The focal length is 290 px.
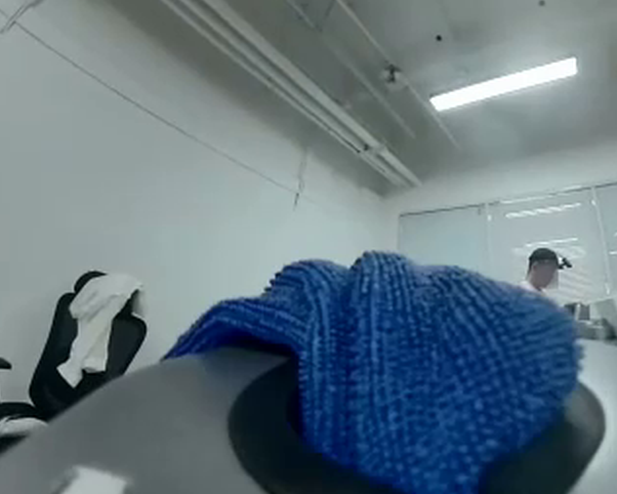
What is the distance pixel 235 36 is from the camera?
1.752m

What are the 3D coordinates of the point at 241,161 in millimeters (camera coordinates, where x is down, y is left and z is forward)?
(-681, 574, 2440)

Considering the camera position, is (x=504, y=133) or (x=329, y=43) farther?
(x=504, y=133)

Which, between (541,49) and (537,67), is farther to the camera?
(541,49)

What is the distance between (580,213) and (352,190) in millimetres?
2486

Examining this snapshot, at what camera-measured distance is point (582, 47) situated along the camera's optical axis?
5.385 feet

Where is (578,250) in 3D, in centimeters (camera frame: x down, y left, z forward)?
(19.0, -235.0, 195.2)

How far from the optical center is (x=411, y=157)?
3554 mm

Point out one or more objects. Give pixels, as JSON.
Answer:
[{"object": "blue cloth", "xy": [420, 371]}]

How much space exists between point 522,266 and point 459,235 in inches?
30.22

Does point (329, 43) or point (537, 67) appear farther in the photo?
point (329, 43)

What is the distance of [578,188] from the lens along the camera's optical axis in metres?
1.974

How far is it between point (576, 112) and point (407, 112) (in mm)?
2006

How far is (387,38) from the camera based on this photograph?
2475 millimetres

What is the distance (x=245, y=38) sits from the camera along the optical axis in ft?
5.770

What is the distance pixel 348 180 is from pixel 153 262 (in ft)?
7.186

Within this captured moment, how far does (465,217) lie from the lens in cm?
288.9

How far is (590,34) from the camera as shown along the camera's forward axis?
1465 millimetres
